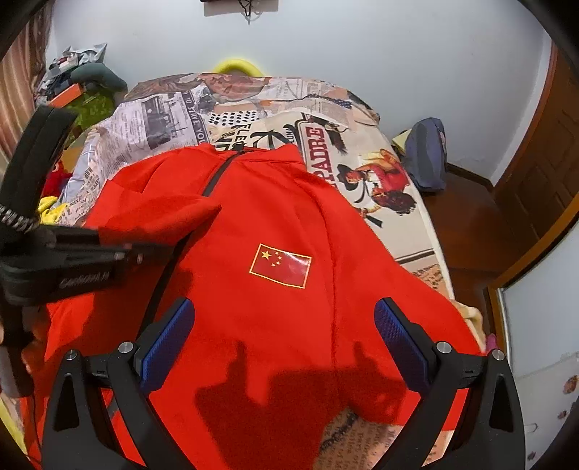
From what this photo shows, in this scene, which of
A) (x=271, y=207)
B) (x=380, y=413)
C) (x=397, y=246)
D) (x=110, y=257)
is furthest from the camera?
(x=397, y=246)

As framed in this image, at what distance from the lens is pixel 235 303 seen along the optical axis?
198 millimetres

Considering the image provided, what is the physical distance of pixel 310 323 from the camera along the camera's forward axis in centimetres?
19.4

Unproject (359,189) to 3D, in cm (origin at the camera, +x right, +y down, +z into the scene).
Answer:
(13.3, -8.7, 36.6)

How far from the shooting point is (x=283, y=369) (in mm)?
166

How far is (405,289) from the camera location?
0.225m

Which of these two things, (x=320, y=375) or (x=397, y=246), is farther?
(x=397, y=246)

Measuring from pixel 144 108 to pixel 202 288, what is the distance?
1.646ft

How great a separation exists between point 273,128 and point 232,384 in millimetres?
407

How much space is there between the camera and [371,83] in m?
0.972

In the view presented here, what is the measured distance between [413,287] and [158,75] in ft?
5.514

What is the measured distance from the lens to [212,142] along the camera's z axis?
439mm

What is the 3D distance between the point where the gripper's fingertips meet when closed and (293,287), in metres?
0.086

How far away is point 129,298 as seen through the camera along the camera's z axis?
0.604 ft

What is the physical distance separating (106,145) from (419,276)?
67.0 centimetres

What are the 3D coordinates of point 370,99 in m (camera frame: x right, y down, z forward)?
(0.518, -0.830, 1.059)

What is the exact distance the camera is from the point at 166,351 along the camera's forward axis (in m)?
0.076

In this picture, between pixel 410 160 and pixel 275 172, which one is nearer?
pixel 275 172

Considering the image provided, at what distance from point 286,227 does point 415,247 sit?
195 mm

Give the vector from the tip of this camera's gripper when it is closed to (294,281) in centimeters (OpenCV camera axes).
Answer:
(1.0, 0.5, 8.9)

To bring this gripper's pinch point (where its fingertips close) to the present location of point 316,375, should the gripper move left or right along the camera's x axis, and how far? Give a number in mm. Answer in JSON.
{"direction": "right", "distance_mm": 27}

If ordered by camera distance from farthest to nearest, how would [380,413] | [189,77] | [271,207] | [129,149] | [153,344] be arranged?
1. [189,77]
2. [129,149]
3. [271,207]
4. [380,413]
5. [153,344]

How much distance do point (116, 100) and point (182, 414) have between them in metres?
1.936

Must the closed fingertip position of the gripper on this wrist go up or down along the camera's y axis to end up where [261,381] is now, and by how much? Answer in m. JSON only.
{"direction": "down", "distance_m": 0.081}

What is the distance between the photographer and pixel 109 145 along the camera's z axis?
1.222 ft

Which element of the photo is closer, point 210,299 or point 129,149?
point 210,299

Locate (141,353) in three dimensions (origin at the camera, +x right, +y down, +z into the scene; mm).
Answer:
(-54, 43, 64)
